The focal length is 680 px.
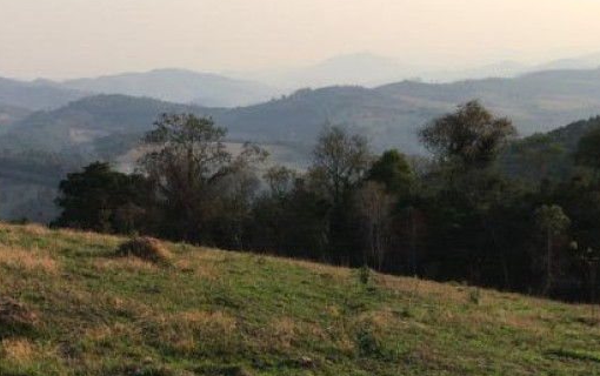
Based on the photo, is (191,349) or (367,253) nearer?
(191,349)

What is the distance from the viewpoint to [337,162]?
53.1 metres

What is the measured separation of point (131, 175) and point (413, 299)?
1583 inches

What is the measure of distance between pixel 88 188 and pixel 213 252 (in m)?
32.0

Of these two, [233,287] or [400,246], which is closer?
[233,287]

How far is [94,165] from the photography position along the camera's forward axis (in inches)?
2106

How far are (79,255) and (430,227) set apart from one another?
3176 centimetres

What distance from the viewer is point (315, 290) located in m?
17.1

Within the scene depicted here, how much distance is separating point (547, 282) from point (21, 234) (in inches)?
1011

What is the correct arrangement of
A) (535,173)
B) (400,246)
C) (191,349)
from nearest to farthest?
(191,349)
(400,246)
(535,173)

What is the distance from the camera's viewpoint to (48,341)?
32.5 feet

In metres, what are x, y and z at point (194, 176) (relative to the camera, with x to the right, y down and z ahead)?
(-7.63, -0.80, 49.29)

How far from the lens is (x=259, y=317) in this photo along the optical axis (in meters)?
13.2

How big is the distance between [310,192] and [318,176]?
1.39 metres

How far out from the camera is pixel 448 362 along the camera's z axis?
1166 centimetres

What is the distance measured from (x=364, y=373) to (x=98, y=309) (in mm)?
4777

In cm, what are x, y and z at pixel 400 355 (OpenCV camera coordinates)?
(174, 291, 1174)

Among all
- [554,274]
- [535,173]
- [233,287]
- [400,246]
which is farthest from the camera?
[535,173]

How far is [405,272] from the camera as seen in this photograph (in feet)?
146

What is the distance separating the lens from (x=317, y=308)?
1499 cm

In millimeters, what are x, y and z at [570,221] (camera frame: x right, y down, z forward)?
(15282, 1902, 38468)

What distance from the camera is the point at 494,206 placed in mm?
44258

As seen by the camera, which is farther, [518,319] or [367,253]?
[367,253]
